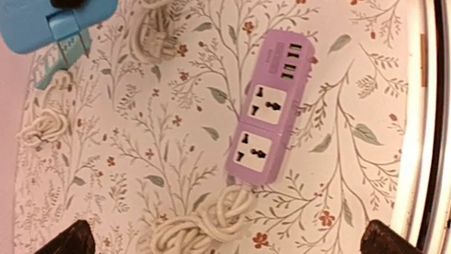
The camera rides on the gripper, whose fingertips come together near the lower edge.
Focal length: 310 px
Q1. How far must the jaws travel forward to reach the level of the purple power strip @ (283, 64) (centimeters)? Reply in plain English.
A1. In the pointing direction, the distance still to close between the jaws and the purple power strip @ (283, 64) is 22.7 cm.

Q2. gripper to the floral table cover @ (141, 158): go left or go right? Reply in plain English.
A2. With respect to the fingers, the floral table cover @ (141, 158) is located on the left.

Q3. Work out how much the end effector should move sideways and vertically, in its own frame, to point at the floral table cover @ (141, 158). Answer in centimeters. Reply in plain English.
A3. The in-plane displacement from the gripper axis to the floral table cover @ (141, 158) amounts to 11.8 cm to the left and 17.8 cm down.

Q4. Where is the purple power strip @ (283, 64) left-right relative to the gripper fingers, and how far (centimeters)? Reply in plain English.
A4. To line the gripper up with the purple power strip @ (283, 64), it needs to move 5.5 cm to the right.

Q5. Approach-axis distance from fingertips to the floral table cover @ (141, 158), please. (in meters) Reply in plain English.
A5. Only counting the approach direction, the floral table cover @ (141, 158) is forward of the fingertip plane by 0.265 m.

